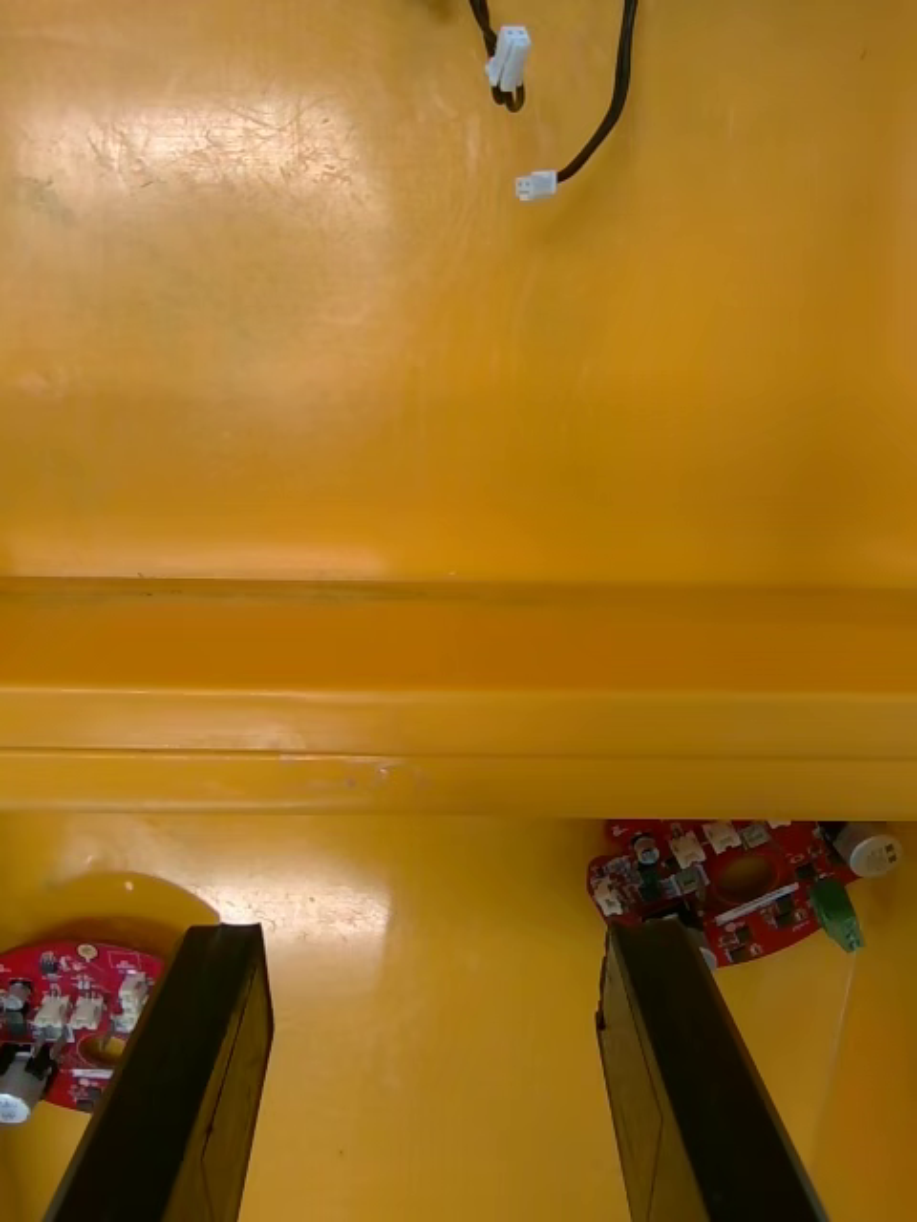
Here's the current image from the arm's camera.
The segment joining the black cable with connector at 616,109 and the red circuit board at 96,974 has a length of 287 mm.
